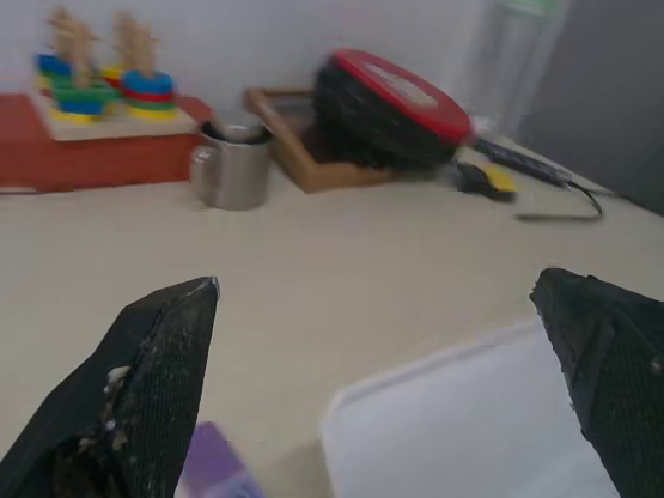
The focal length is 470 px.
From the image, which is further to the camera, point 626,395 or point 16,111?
point 16,111

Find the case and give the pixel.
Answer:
(475, 439)

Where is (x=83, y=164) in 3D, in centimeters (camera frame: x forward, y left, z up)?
(43.3, 22.7, 7.7)

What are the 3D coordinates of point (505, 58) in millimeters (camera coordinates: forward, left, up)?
(883, -329, 363)

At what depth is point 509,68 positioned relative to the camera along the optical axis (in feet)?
2.930

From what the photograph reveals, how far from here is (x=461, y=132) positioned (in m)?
0.583

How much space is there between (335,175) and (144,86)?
21.5 cm

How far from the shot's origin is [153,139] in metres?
0.459

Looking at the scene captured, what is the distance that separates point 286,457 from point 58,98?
1.244ft

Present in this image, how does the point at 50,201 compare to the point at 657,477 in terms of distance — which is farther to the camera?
the point at 50,201

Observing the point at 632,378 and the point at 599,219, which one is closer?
the point at 632,378

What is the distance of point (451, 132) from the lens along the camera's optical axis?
0.574 metres

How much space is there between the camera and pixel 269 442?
0.246 metres

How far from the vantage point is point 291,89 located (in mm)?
683

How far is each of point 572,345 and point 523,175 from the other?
66.9cm

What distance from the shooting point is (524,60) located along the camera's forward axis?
0.889 metres

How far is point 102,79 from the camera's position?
47.6cm

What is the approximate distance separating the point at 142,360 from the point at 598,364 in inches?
2.90

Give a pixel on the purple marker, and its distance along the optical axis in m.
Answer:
[229, 489], 0.226 m
